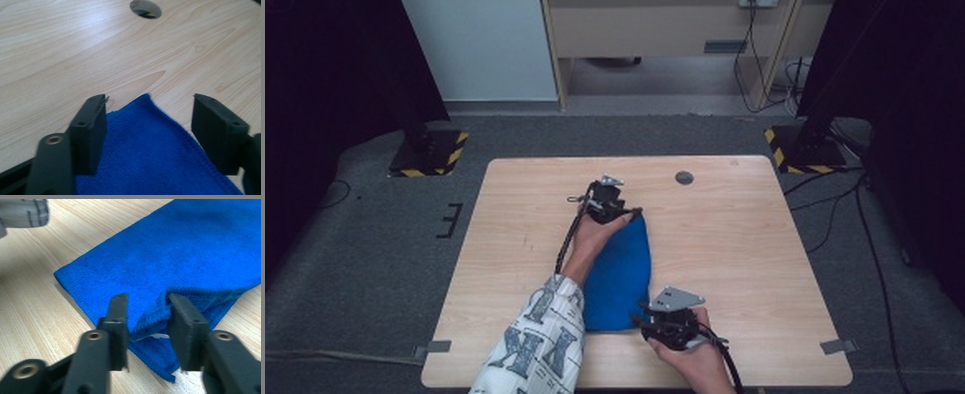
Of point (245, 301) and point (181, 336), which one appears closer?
point (181, 336)

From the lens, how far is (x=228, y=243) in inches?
7.43

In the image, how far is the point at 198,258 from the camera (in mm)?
180

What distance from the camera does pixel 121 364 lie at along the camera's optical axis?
0.248ft

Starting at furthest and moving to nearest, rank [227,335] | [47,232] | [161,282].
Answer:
[47,232] → [161,282] → [227,335]

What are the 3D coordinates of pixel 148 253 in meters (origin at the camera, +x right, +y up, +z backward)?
(0.020, 0.046, -0.191)

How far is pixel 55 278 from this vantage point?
18.6 centimetres

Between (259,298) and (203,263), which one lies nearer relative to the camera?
(259,298)

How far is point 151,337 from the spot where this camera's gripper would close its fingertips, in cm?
2.8

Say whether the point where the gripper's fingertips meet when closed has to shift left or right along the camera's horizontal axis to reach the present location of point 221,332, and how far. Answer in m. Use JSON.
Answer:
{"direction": "right", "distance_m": 0.025}

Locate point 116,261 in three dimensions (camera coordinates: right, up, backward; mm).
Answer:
(-15, 37, -188)

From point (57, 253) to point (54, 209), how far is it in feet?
0.360

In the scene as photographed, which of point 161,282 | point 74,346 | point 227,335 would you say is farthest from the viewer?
point 161,282

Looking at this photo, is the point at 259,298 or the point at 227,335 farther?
the point at 259,298

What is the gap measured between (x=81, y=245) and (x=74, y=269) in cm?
5.0

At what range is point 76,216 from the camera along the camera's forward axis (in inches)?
10.33

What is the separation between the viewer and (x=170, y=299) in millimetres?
93

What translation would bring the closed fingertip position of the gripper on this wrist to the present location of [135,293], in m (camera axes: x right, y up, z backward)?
(-0.006, 0.009, -0.052)

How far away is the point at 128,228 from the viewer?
21.7cm

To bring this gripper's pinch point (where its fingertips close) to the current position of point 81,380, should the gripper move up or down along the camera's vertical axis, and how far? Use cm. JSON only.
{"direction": "down", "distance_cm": 1.7}

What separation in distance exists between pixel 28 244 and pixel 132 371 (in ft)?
0.698

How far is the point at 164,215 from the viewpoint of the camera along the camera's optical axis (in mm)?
225

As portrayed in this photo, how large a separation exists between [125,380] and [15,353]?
9.5cm

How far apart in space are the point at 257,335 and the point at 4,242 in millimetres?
308

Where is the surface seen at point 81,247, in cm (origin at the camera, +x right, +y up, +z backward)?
(-6.1, 6.1, -22.0)

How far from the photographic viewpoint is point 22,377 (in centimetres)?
5.3
